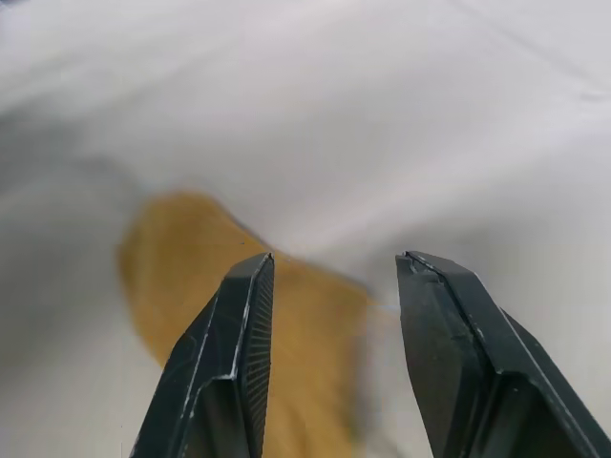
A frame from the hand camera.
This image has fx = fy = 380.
(1) Find the depth of point <261, 260>.
Options: 3.5 inches | 7.7 inches | 5.2 inches
Solution: 3.5 inches
(2) How far into the scene is point <249, 434>, counting from the camera?
Options: 1.0 inches | 0.6 inches | 1.6 inches | 2.6 inches
Solution: 2.6 inches
(3) How far does the camera sit from point <195, 326>?
Options: 7.9 inches | 5.5 inches | 3.8 inches | 2.7 inches
Solution: 2.7 inches
